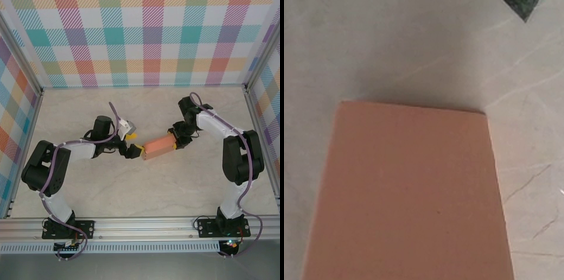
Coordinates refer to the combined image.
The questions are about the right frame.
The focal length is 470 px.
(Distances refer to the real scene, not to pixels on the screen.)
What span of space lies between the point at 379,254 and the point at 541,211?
76 mm

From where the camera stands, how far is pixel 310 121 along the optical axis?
14.2cm

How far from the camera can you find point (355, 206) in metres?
0.10

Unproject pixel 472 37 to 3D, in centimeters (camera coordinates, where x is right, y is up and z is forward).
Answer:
(1.1, 2.5, 11.6)

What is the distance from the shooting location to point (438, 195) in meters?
0.10

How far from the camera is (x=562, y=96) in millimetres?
122

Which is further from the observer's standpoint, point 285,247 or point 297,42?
point 285,247

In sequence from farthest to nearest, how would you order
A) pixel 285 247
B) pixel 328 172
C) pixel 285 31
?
pixel 285 247 > pixel 285 31 > pixel 328 172

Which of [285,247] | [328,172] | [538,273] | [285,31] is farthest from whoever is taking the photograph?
[285,247]

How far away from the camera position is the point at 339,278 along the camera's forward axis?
8.2 centimetres

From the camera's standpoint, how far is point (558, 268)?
0.16 metres

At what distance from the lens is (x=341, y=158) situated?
0.352 ft

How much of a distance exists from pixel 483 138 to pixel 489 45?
0.074ft

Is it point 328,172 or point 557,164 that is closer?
point 328,172

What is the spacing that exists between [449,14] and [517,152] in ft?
0.15

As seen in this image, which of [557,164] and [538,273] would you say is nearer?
[557,164]

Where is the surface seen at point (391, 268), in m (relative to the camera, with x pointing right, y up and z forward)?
(-0.006, -0.024, 0.085)

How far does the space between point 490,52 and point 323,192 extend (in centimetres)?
5.3

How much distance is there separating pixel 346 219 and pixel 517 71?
5.7 cm

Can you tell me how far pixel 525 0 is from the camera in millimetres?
108

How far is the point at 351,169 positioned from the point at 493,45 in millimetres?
46

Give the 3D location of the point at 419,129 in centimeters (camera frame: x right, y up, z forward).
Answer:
(-0.1, 0.2, 11.9)

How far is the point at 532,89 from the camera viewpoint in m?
0.12
